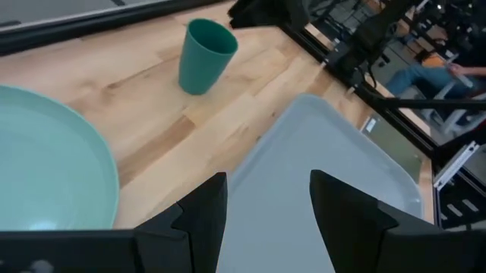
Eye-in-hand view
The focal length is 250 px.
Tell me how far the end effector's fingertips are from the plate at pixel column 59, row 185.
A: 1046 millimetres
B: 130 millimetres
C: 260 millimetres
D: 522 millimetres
C
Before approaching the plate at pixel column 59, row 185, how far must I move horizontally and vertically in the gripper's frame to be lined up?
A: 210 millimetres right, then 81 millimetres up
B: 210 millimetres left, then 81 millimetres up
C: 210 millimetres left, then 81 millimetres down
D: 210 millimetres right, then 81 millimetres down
C
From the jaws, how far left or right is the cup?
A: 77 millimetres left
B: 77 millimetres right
A
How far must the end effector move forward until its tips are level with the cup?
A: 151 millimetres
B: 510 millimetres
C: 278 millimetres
C
